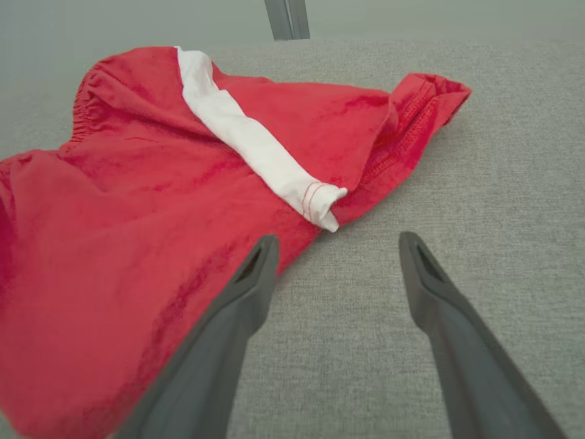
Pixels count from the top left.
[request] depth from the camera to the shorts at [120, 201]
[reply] Roughly 18.1 centimetres.
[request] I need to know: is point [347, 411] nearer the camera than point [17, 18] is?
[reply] Yes.
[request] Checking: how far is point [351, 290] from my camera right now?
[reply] It's roughly 15.1 centimetres from the lens.
